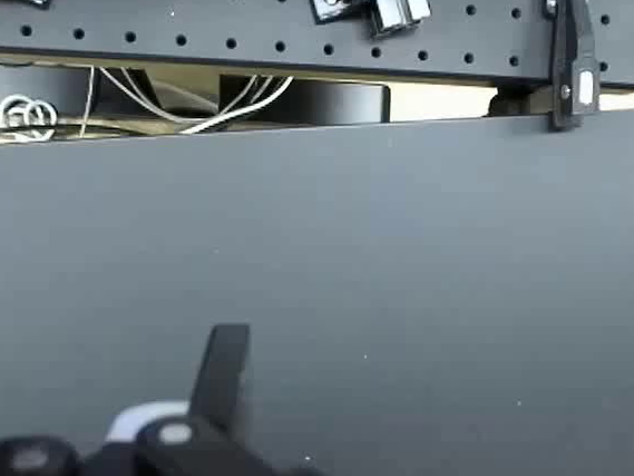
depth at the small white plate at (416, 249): No small white plate in this image
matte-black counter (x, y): (428, 253)
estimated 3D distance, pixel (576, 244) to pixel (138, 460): 47.3 cm
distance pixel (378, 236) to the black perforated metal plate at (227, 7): 17.0 cm
